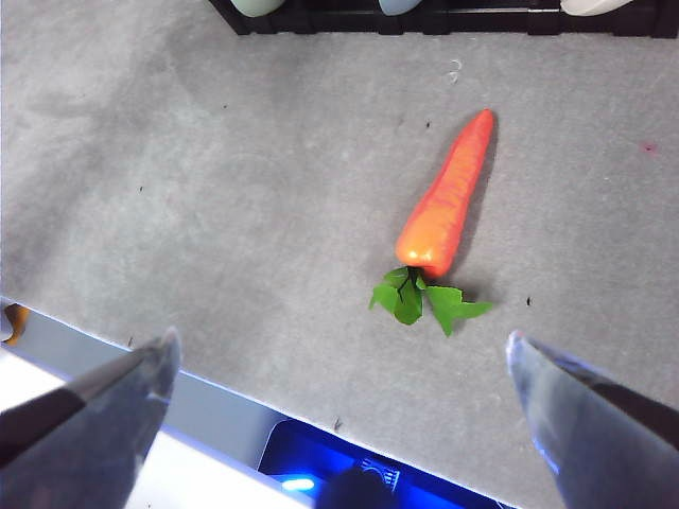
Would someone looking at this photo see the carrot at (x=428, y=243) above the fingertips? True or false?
true
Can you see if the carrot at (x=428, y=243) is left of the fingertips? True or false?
false
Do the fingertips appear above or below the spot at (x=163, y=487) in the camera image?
above
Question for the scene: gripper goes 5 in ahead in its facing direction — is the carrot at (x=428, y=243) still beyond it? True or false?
true
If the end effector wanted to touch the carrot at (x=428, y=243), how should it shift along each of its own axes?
right by 2.2 in / down by 1.5 in / forward by 7.5 in
